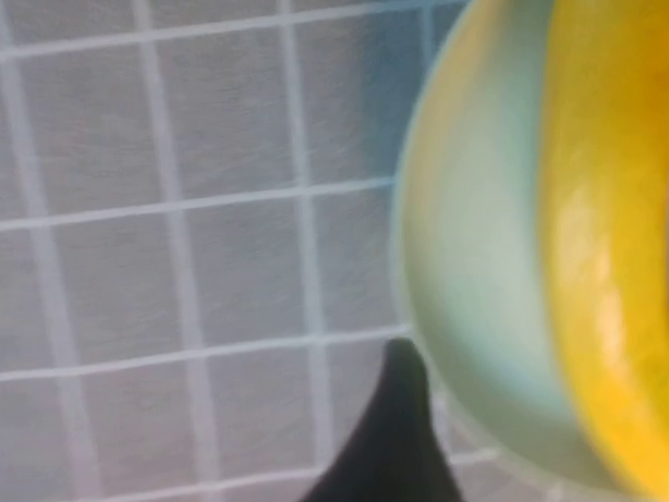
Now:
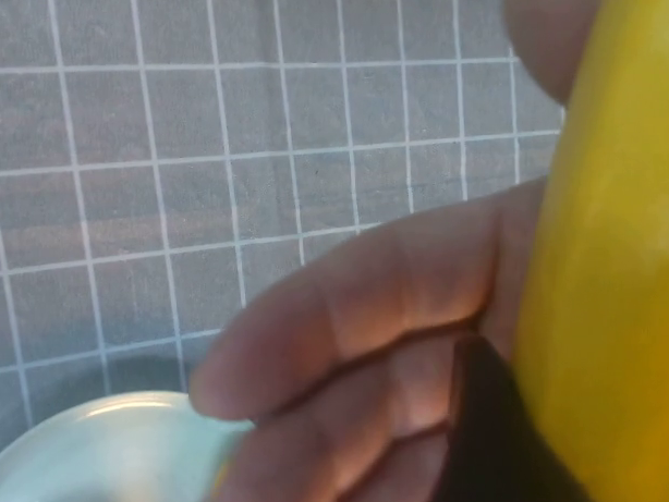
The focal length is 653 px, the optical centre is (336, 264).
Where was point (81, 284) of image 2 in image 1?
out of view
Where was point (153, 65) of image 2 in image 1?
out of view
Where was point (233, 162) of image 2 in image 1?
out of view
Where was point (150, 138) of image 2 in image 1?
out of view
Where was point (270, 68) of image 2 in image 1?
out of view
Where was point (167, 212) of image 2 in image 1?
out of view
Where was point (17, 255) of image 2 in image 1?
out of view
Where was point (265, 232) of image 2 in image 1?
out of view
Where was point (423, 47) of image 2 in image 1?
out of view
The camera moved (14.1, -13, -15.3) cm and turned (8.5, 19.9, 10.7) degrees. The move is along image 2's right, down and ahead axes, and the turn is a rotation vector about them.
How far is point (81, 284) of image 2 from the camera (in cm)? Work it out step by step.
Same point in image 1: out of view, so can't triangulate
Depth by eye ≈ 35.8 cm
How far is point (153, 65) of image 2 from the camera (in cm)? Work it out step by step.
Same point in image 1: out of view, so can't triangulate
Depth by eye ≈ 36.9 cm
